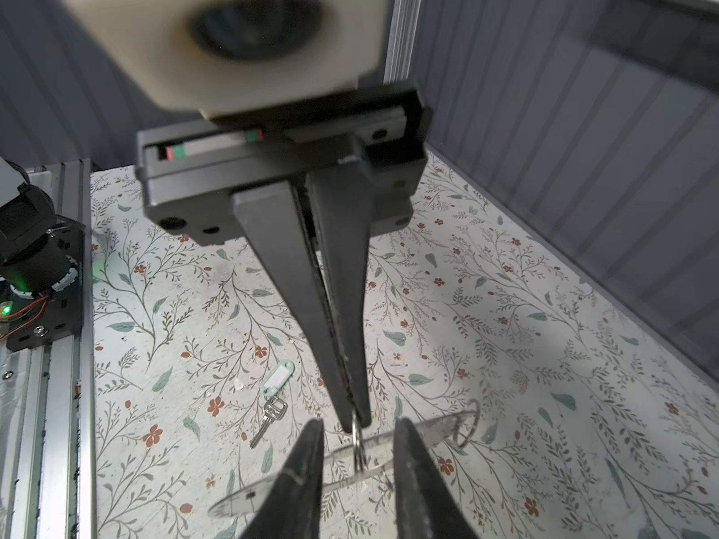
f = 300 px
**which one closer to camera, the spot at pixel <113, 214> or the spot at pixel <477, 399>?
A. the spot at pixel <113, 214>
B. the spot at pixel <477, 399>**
B. the spot at pixel <477, 399>

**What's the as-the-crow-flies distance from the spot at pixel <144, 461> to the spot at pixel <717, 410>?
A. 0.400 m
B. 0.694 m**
B. 0.694 m

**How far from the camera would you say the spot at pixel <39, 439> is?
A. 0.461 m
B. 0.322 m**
B. 0.322 m

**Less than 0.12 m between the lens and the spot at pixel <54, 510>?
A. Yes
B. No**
B. No

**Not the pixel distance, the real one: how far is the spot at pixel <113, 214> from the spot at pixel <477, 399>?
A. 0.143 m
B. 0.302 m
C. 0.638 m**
C. 0.638 m

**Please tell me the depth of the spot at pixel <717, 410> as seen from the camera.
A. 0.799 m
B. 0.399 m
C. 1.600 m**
B. 0.399 m

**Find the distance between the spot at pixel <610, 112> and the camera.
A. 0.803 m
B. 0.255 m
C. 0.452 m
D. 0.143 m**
C. 0.452 m

